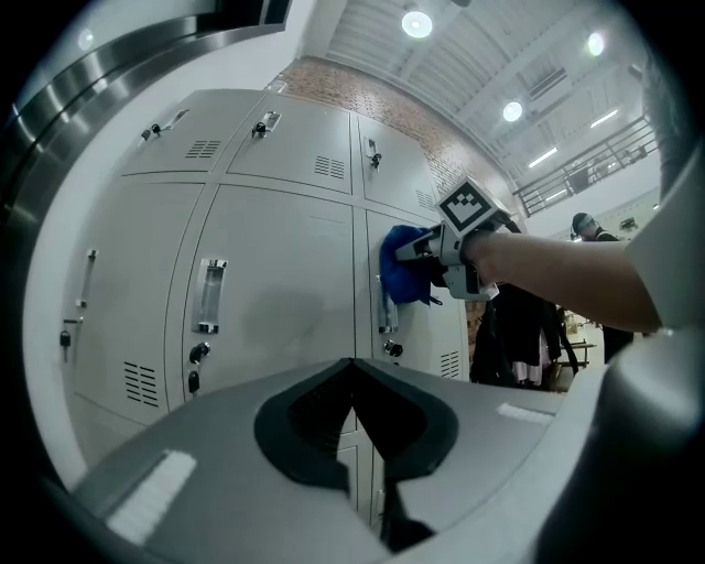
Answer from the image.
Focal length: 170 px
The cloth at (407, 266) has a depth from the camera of 296 millimeters.
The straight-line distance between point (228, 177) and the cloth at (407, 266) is 376 millimeters.
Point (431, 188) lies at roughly 484 millimeters from the camera.
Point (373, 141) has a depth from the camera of 439 millimeters.
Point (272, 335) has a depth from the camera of 217 millimeters.
